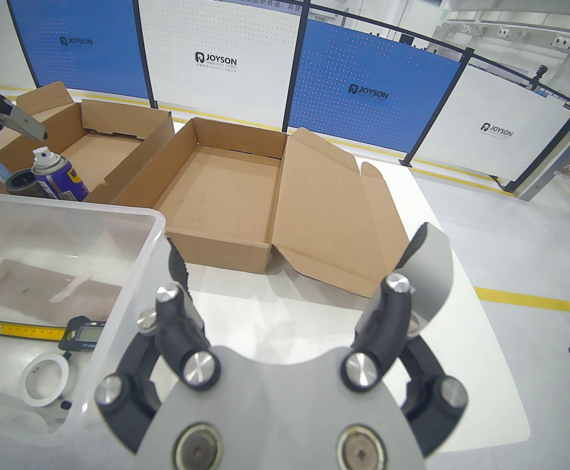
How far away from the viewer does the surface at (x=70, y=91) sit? About 227.2 centimeters.
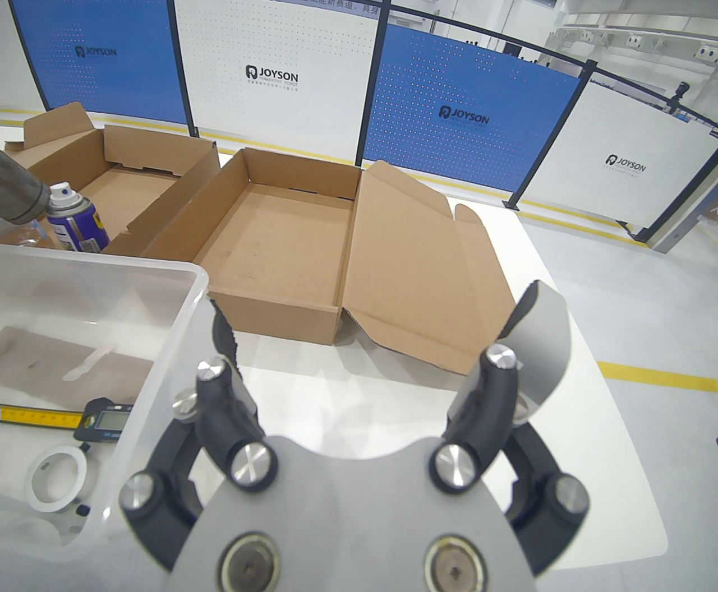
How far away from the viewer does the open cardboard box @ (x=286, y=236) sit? About 41.9 centimeters.
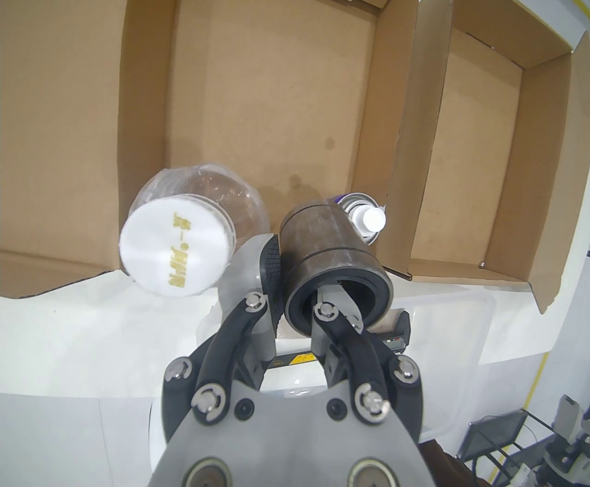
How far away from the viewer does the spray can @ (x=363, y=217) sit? About 15.0 centimeters.
